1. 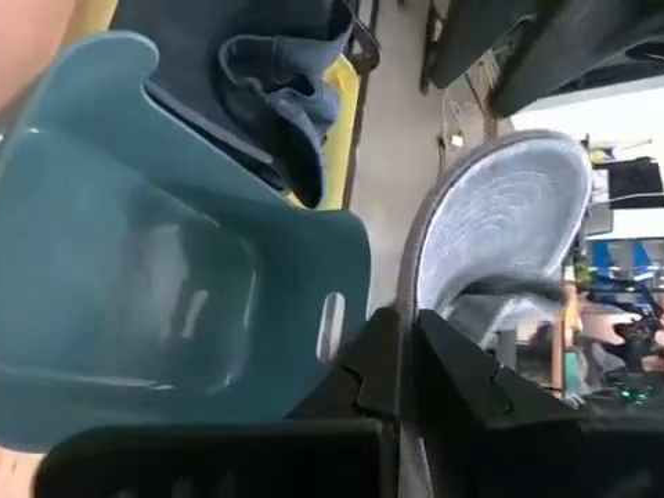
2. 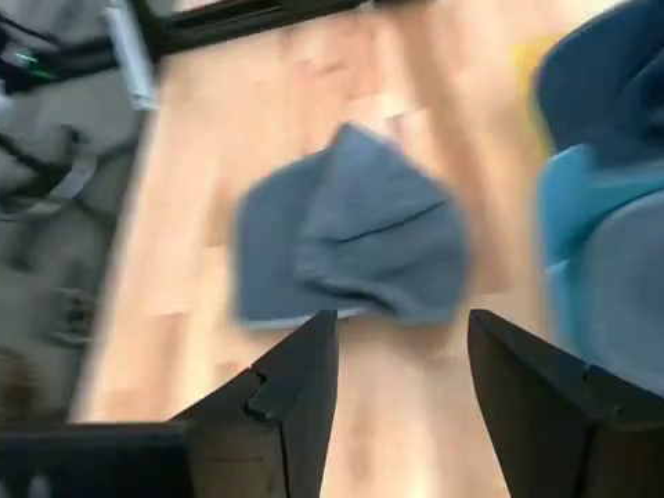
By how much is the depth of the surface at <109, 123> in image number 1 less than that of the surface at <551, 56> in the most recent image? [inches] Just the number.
4.3
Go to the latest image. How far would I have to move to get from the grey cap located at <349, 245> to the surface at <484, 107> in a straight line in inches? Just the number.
8.5
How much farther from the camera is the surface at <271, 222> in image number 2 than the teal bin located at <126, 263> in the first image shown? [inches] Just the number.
4.4
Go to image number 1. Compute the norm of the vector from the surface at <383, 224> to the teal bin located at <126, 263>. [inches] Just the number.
90.8
